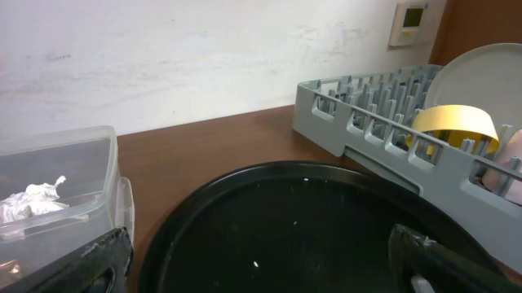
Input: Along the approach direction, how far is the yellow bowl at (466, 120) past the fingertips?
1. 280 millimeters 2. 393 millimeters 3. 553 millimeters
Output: 1. 280 millimeters
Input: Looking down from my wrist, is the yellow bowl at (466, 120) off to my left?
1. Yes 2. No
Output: 2. No
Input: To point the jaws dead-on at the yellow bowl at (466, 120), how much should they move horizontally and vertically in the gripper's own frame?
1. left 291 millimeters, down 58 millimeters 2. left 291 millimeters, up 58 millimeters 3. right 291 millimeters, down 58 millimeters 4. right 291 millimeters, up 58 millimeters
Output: 3. right 291 millimeters, down 58 millimeters
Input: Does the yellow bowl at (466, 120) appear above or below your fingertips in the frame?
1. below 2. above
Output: 2. above
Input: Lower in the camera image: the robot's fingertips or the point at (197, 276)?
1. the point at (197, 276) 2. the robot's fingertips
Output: 1. the point at (197, 276)
